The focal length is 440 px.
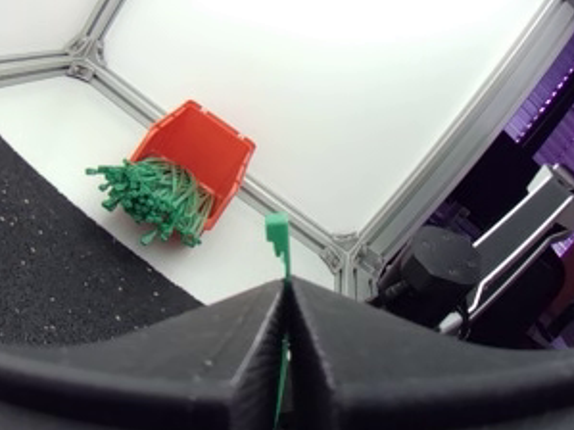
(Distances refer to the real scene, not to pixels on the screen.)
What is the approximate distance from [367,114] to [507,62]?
29.0 centimetres

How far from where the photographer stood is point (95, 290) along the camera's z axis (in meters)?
0.429

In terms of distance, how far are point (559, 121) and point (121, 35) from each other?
8.131 ft

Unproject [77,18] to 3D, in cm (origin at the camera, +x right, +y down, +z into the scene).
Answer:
(-41.9, -38.2, 72.9)

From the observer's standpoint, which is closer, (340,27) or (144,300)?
(144,300)

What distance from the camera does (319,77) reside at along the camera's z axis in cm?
78.9

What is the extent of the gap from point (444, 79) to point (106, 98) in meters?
0.670

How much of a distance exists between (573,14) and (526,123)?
1.984 meters

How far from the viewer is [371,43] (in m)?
0.750

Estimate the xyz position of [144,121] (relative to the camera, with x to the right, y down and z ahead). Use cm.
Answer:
(-28.7, -18.4, 83.0)

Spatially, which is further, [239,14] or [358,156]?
[358,156]

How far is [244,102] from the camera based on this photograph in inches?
32.55

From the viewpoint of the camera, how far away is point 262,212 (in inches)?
34.17

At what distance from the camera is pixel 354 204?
875mm

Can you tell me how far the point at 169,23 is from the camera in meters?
0.781

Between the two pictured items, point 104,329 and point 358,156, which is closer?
point 104,329

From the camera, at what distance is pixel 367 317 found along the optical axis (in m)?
0.076

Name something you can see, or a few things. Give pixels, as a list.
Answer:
- tie [283, 361]
